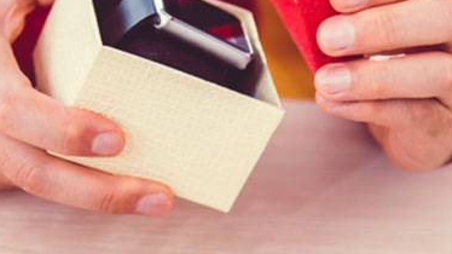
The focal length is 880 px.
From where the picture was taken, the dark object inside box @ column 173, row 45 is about 13 inches away.
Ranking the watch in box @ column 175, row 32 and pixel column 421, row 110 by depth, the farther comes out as pixel column 421, row 110.
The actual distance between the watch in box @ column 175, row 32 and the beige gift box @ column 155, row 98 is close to 1 inch.
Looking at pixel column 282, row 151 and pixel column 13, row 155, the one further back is pixel column 282, row 151.
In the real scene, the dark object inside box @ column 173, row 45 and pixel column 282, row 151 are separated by 6 inches, point to point.
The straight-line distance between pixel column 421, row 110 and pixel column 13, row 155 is 7 inches.
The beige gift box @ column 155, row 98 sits 13 inches from the camera.
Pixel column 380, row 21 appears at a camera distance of 14 inches.
